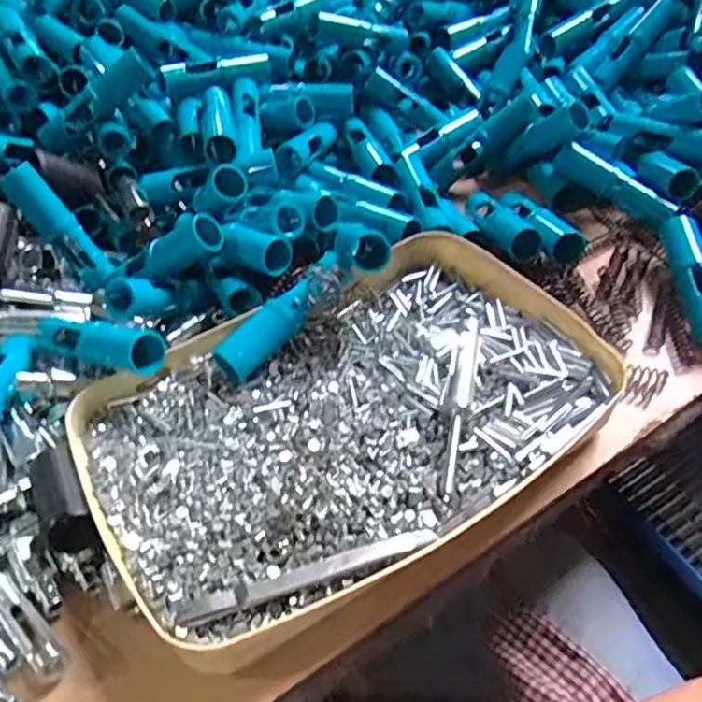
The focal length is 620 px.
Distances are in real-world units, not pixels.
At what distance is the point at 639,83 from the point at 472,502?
0.602 m

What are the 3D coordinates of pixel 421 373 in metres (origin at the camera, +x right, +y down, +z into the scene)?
(0.049, 0.016, 0.437)

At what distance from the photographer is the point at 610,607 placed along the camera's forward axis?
50.5cm

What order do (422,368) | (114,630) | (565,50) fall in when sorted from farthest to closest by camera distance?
(565,50), (422,368), (114,630)

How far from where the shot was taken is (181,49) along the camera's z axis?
2.263 ft

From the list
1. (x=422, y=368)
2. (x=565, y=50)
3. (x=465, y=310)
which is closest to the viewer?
(x=422, y=368)

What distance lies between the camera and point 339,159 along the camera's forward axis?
68.0 cm

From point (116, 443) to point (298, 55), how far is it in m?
0.514

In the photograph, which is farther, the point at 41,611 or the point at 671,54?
the point at 671,54

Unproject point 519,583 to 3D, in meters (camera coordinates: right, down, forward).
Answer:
(0.148, 0.204, 0.548)

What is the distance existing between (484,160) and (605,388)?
338 mm

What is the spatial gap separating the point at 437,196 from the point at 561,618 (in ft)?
1.223

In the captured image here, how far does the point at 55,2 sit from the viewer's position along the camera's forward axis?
2.091ft

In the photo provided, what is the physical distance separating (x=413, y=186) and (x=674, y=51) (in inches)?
15.21

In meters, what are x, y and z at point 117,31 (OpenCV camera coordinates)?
(-0.252, -0.345, 0.675)

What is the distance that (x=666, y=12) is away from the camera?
2.362 feet

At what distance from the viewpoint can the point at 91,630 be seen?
360 mm

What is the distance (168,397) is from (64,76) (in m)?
0.379

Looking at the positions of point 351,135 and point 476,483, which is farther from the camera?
point 351,135

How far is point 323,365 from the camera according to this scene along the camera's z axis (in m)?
0.455

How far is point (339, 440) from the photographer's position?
1.298 ft

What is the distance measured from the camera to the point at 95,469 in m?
0.391

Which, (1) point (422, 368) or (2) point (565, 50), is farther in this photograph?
(2) point (565, 50)
